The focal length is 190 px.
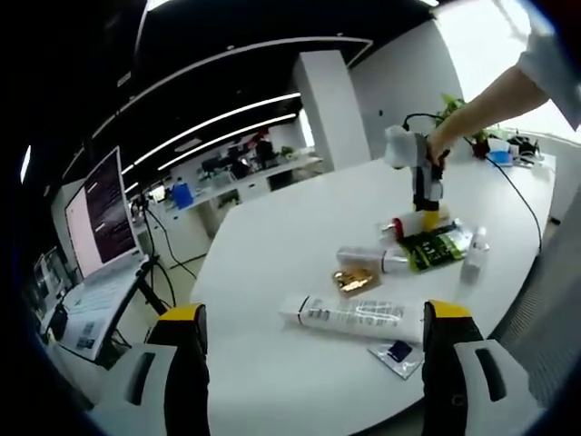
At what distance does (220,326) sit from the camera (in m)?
0.260

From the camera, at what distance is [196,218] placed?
2.438 metres

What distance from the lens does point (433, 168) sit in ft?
0.912

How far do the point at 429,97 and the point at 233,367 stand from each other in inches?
118.89

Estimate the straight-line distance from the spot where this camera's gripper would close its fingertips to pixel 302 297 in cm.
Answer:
13.9

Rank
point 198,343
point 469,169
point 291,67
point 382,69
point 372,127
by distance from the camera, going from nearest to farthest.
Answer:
point 198,343
point 469,169
point 382,69
point 291,67
point 372,127

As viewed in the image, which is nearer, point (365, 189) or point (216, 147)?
point (365, 189)

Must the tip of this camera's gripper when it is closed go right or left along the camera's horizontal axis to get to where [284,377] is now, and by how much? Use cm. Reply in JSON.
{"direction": "left", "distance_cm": 2.6}

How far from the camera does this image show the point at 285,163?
3374 mm

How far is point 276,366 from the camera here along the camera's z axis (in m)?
0.182

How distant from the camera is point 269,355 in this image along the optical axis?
0.200 meters

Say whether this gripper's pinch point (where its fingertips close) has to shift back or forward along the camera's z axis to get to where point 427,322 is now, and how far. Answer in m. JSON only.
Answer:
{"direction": "back", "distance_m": 0.044}

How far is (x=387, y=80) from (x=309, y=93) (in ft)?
4.274

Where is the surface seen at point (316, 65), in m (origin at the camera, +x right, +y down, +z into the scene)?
(0.095, -2.336, 2.139)

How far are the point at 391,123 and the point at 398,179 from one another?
103.56 inches

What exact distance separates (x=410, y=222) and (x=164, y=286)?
270.4 cm

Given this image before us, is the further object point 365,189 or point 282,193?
point 282,193

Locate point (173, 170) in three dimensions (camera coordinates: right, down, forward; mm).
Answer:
(-3827, -1494, 4254)

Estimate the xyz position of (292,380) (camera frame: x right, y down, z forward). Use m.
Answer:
(-0.019, 0.175, 0.162)

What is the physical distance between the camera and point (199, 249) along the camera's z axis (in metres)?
2.373

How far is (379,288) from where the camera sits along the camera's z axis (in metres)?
0.259

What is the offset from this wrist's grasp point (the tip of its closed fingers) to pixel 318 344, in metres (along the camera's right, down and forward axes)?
(0.013, 0.098, 0.078)

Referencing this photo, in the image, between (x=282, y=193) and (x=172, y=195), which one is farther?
(x=172, y=195)

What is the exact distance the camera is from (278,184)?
3.233 meters

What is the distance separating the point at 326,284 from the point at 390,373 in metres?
0.181

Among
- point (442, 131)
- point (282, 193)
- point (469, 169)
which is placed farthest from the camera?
point (282, 193)

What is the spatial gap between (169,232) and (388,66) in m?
4.109
